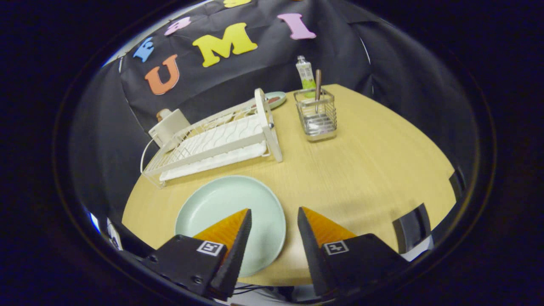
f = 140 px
Input: the depth at the spot at pixel [179, 201]?
Output: 9.6 inches
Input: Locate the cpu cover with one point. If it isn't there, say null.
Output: null
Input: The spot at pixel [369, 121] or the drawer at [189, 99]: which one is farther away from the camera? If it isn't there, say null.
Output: null
Input: Work out how far the round wooden table at [374, 170] is from the camera's viewpoint. If it isn't there, say null.
Output: 7.1 inches
